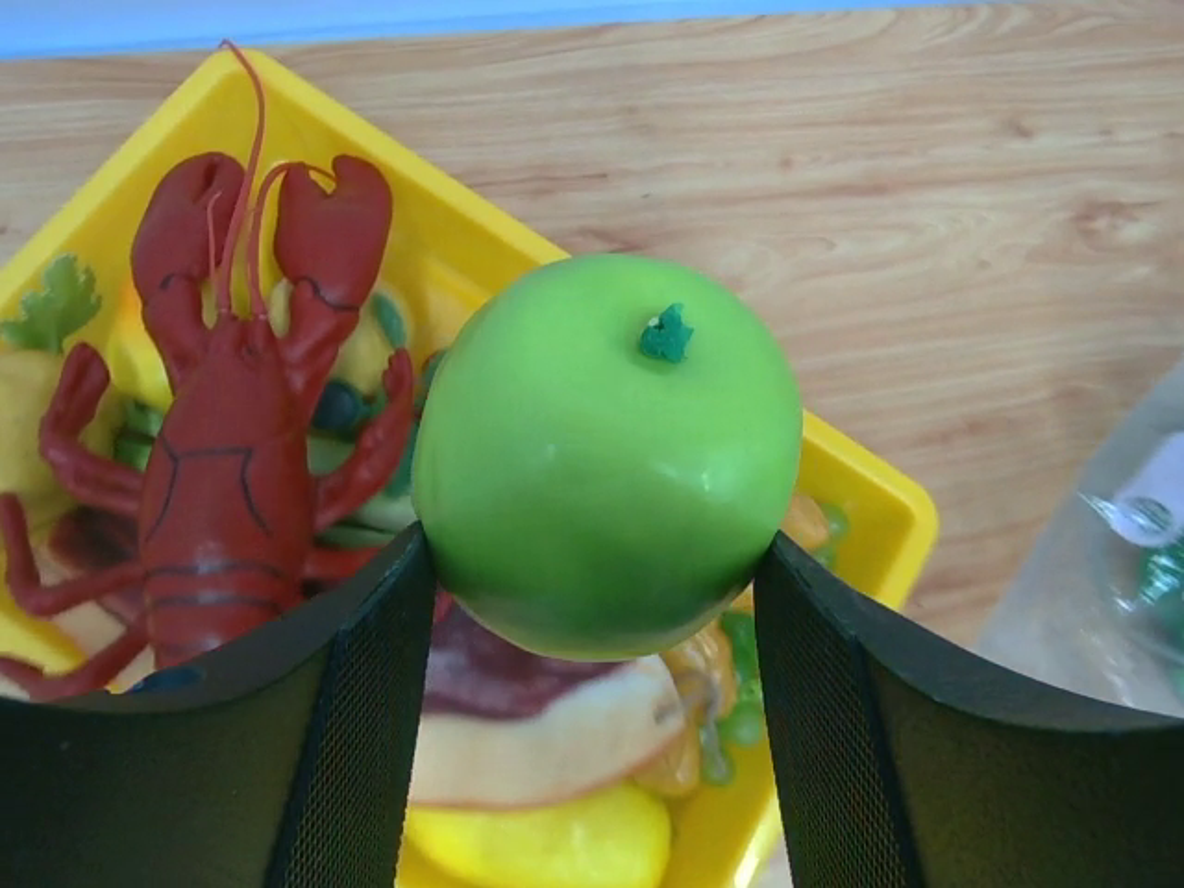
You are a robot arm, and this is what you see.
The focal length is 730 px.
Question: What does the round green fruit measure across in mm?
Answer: 65

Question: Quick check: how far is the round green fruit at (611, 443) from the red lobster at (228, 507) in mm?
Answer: 160

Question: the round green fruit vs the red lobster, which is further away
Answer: red lobster

